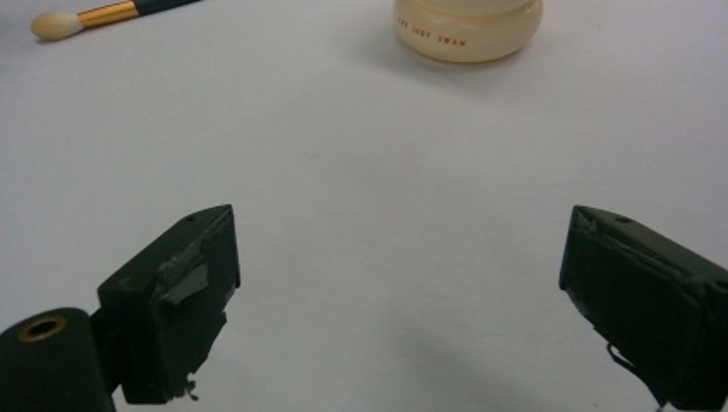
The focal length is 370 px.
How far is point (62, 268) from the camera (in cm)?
17.3
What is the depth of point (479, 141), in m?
0.207
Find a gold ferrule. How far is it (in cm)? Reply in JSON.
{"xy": [102, 18], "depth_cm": 31.9}
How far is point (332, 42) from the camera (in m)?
0.283
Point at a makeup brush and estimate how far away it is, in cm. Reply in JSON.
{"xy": [57, 26], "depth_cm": 30.4}
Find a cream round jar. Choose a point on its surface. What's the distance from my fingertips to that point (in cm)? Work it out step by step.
Where the fingertips would meet: at (392, 234), depth ≈ 11.2 cm
Cream round jar: at (459, 30), depth ≈ 23.1 cm
Forward = object depth - fingertip depth = 23.1 - 11.2 = 11.9 cm
Right of the fingertips ≈ 5.1 cm
Down from the fingertips ≈ -11.9 cm
Straight-line distance = sqrt(forward^2 + right^2 + down^2) = sqrt(11.9^2 + 5.1^2 + (-11.9)^2) = 17.6 cm
